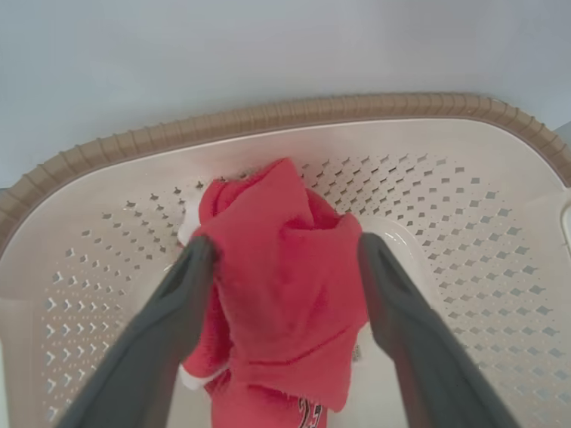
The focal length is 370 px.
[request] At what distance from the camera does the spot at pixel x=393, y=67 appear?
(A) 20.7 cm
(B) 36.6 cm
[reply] (A)
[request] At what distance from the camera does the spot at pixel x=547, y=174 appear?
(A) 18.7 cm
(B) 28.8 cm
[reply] (A)
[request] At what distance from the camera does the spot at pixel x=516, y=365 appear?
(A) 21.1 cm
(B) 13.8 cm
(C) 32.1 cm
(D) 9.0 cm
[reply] (A)
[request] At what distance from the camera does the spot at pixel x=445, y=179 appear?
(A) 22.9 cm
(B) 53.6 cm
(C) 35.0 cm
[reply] (A)
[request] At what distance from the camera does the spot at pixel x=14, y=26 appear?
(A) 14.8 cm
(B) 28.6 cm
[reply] (A)
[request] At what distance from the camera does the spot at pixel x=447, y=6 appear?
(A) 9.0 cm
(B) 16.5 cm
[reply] (B)
